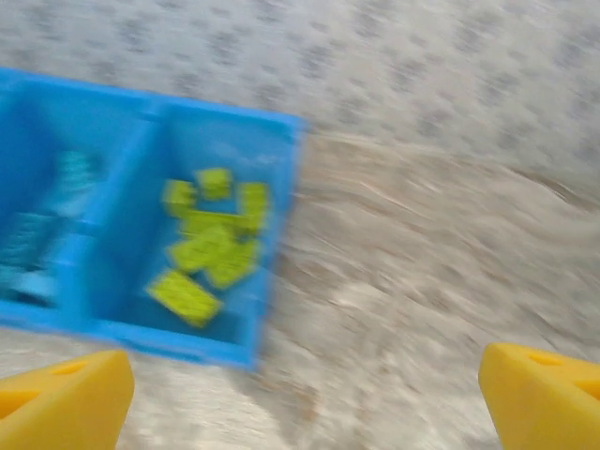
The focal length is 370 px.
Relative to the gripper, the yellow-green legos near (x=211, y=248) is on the left.
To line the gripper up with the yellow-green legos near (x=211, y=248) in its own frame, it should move 9.6 centimetres left and 11.8 centimetres down.
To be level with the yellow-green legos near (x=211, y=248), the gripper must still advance 27.6 centimetres.
